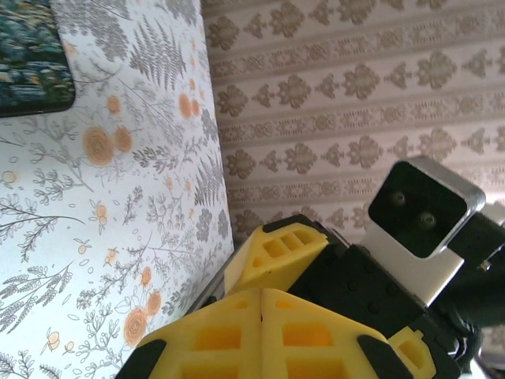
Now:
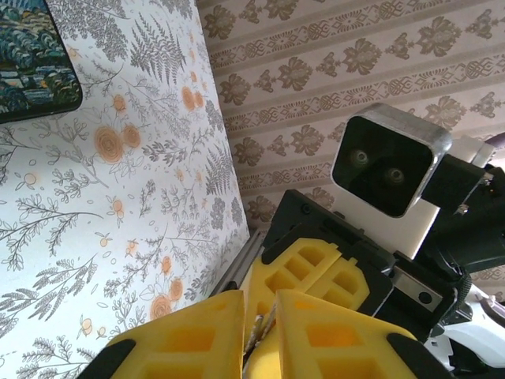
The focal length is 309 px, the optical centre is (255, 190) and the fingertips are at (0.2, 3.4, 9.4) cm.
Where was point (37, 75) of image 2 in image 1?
[29, 70]
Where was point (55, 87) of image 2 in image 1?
[47, 84]
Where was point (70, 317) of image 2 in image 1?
[36, 329]
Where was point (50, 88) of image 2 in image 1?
[42, 84]
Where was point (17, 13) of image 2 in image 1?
[13, 2]
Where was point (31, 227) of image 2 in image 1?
[3, 229]
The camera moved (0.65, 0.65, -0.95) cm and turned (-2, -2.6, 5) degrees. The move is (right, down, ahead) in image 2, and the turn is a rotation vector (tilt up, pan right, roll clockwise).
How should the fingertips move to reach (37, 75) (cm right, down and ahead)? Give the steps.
Match in image 1: (29, 70)
Lens distortion: small
Without the rotation = (29, 70) rotated by (2, 2.6, -5) degrees = (37, 81)
Shift in y = 81 - 75 = 6 px, too small to triangulate
Depth: about 16.4 cm
Right of the camera: about -11.7 cm
Down from the camera: about -6.2 cm
From the fingertips = (right, down, depth) - fingertips = (-11.7, -6.2, 16.4) - (0.2, 3.4, 9.4) = (-11.9, -9.6, 7.0) cm
Would closing now pinch that exact spot? no
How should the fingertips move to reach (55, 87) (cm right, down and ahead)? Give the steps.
Match in image 1: (47, 84)
Lens distortion: small
Without the rotation = (47, 84) rotated by (2, 2.6, -5) degrees = (56, 93)
Shift in y = 93 - 87 = 6 px, too small to triangulate
Depth: about 17.4 cm
Right of the camera: about -11.4 cm
Down from the camera: about -5.9 cm
From the fingertips = (right, down, depth) - fingertips = (-11.4, -5.9, 17.4) - (0.2, 3.4, 9.4) = (-11.6, -9.3, 8.0) cm
Would closing now pinch that exact spot? no
